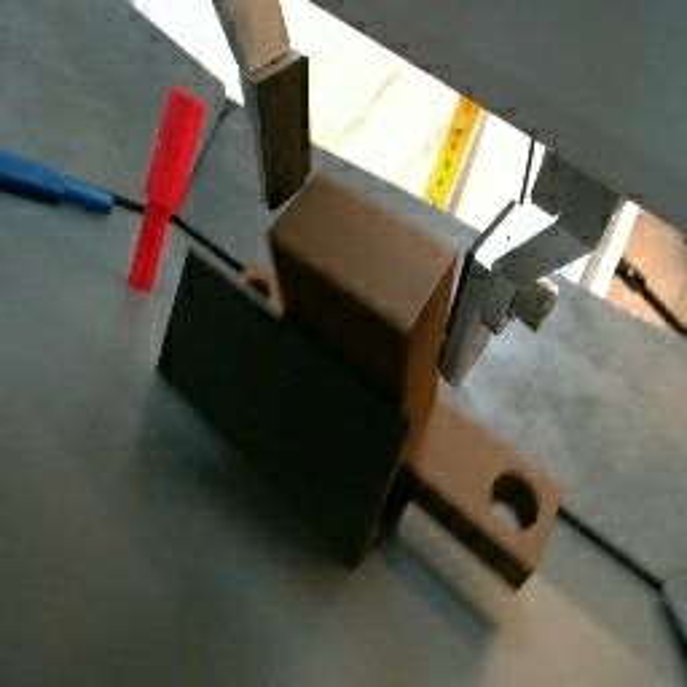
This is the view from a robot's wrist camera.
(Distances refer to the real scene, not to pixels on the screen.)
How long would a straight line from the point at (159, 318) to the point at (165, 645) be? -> around 0.188 m
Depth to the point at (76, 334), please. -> around 0.194 m
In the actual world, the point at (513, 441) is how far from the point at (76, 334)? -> around 0.327 m
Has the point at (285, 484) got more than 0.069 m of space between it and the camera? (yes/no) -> yes
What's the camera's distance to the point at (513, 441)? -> around 0.360 m
